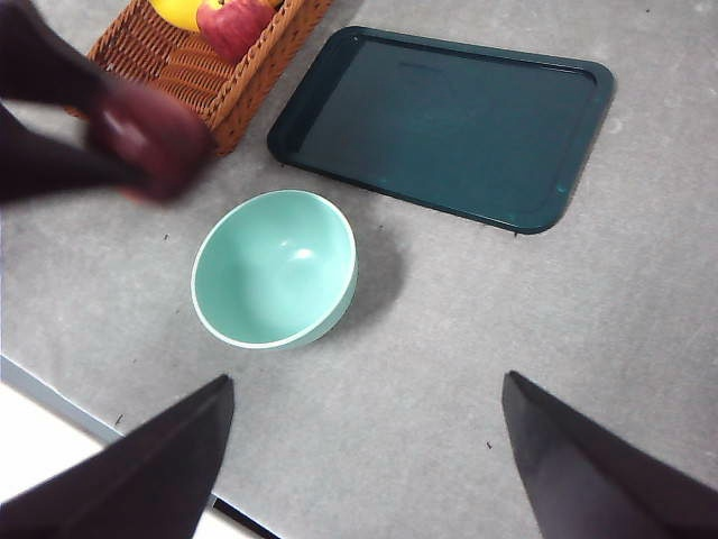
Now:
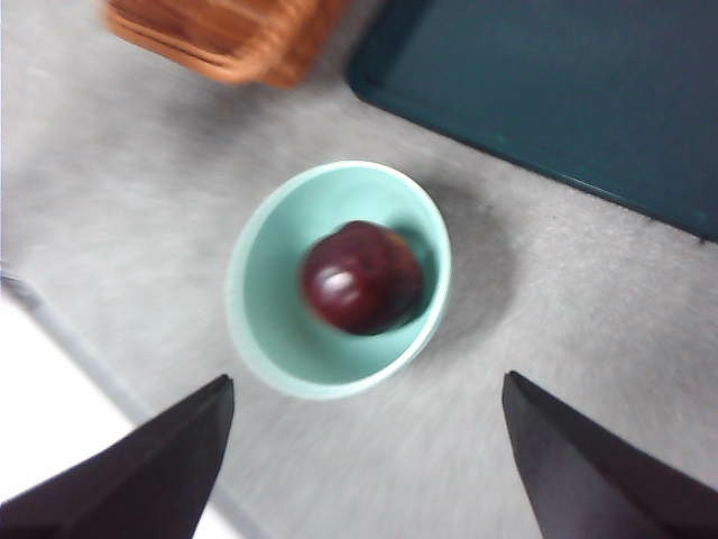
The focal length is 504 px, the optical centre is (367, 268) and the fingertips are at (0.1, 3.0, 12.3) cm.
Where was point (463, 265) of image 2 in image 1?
[365, 266]
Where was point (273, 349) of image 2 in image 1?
[220, 327]
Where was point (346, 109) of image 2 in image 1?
[267, 168]
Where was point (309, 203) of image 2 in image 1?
[250, 222]
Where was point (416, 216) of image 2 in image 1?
[331, 224]
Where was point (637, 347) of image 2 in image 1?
[483, 303]
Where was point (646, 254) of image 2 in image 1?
[483, 245]
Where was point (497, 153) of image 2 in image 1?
[382, 190]
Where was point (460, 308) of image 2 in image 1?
[365, 295]
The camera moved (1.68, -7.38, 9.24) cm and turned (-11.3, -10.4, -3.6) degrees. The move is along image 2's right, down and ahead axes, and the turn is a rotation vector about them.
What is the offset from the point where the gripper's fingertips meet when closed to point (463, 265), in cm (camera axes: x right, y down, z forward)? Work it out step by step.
Same point in image 1: (365, 266)
Lens distortion: small
Without the rotation = (365, 266) rotated by (11.3, 10.4, 3.6) degrees = (462, 167)
Shift in y = 167 − 265 = -98 px
Pixels from centre = 167 − 268 = -101 px
Depth = (focal length × move down − pixels from centre × move ahead) / shift = (504 × (-7.38) − (-101) × 9.24) / (-98) = (-3719.52 − (-933.24)) / (-98) = -2786.28 / (-98) = 28.4 cm
Right of the camera = (x − centre x) × depth / focal length = (463 − 367) × 28.4 / 504 = 5.4 cm
Down from the camera = (y − centre y) × depth / focal length = (265 − 268) × 28.4 / 504 = -0.2 cm
From the fingertips = (right, down, depth) − fingertips = (5.4, -0.2, 28.4) − (0.1, 3.0, 12.3) = (5.3, -3.2, 16.1) cm
Would closing now pinch that exact spot? no
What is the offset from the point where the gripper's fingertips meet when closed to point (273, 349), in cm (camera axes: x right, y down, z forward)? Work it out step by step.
Same point in image 1: (220, 327)
Lens distortion: small
Without the rotation = (220, 327) rotated by (11.3, 10.4, 3.6) degrees = (315, 221)
Shift in y = 221 − 349 = -128 px
Pixels from centre = 221 − 268 = -47 px
Depth = (focal length × move down − pixels from centre × move ahead) / shift = (504 × (-7.38) − (-47) × 9.24) / (-128) = (-3719.52 − (-434.28)) / (-128) = -3285.24 / (-128) = 25.7 cm
Right of the camera = (x − centre x) × depth / focal length = (273 − 367) × 25.7 / 504 = -4.8 cm
Down from the camera = (y − centre y) × depth / focal length = (349 − 268) × 25.7 / 504 = 4.1 cm
From the fingertips = (right, down, depth) − fingertips = (-4.8, 4.1, 25.7) − (0.1, 3.0, 12.3) = (-4.9, 1.1, 13.4) cm
Would closing now pinch that exact spot? no
